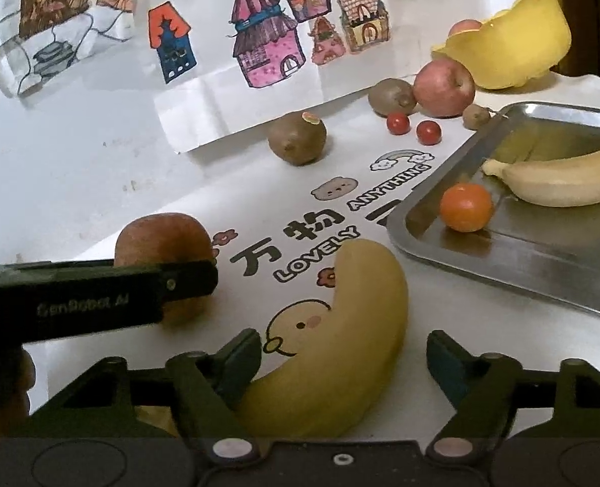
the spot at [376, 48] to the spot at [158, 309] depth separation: 29.7 cm
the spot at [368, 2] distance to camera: 40.8 cm
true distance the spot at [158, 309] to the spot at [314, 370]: 6.7 cm
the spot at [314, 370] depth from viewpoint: 11.9 cm
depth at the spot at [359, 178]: 31.9 cm
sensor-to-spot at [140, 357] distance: 21.1 cm
